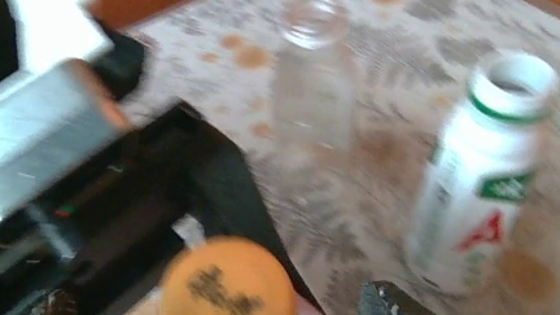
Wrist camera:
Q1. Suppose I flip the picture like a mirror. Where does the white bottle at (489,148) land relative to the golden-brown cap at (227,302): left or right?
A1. Left.

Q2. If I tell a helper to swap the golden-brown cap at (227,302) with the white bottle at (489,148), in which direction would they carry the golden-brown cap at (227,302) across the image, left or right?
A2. Right.

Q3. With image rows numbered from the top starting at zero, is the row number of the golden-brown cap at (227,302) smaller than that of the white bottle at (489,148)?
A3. No.

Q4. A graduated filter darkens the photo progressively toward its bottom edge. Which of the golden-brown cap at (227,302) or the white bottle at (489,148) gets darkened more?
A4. The golden-brown cap.

